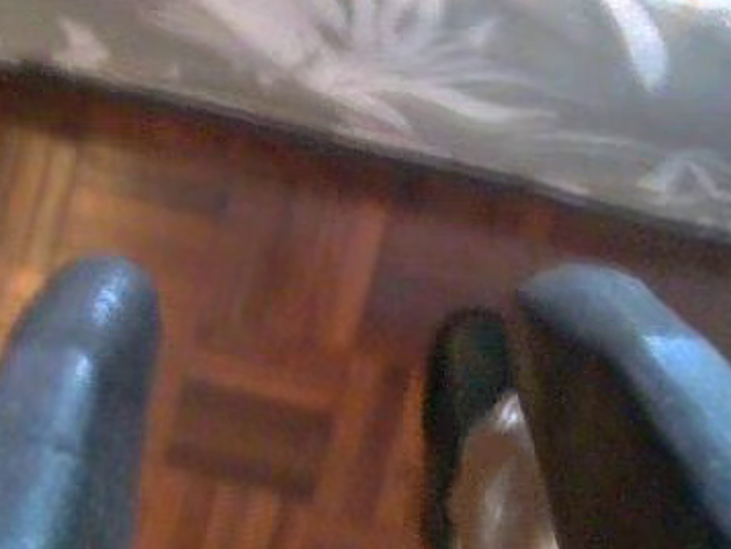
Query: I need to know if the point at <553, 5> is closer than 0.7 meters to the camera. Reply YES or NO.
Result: YES.
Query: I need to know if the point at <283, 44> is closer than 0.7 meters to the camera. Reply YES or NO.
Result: YES.
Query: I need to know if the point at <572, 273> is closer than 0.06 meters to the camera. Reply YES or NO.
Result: NO.
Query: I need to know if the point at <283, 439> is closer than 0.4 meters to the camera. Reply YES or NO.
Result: NO.
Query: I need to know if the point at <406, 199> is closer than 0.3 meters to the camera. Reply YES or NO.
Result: NO.
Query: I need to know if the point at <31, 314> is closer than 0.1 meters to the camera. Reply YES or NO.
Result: YES.
